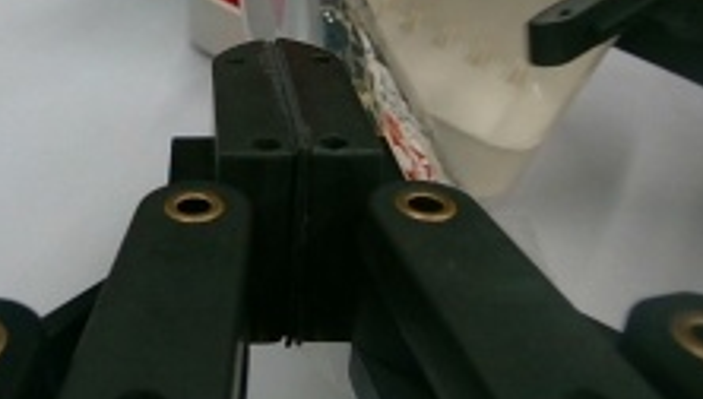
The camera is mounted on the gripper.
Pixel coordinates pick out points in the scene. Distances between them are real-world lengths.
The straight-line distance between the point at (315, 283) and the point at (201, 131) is 11.8 inches.
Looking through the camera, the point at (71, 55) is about 15.4 inches away.
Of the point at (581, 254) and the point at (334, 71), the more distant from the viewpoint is the point at (581, 254).
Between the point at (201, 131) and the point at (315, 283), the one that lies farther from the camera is the point at (201, 131).
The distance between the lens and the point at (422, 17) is 18.5 inches.
